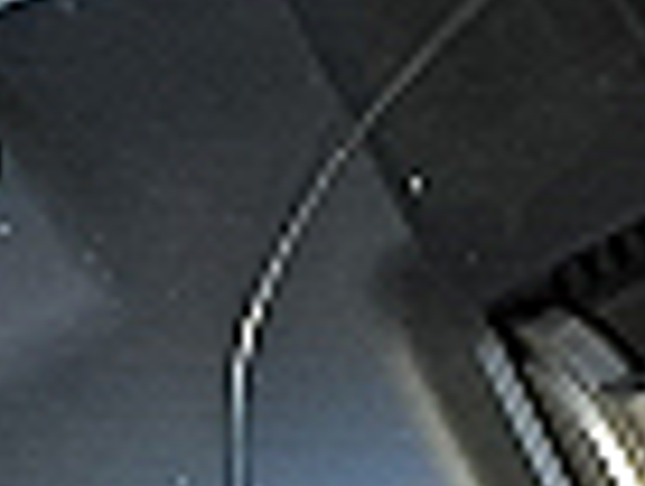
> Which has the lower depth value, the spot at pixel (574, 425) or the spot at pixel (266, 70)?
The spot at pixel (574, 425).
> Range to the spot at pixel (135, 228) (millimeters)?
396 millimeters.
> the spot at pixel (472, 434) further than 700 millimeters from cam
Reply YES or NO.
NO.
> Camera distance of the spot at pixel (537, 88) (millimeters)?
456 millimeters.
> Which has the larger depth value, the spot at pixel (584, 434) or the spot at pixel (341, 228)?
The spot at pixel (341, 228).
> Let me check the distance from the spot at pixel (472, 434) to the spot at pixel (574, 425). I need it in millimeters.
60 millimeters.
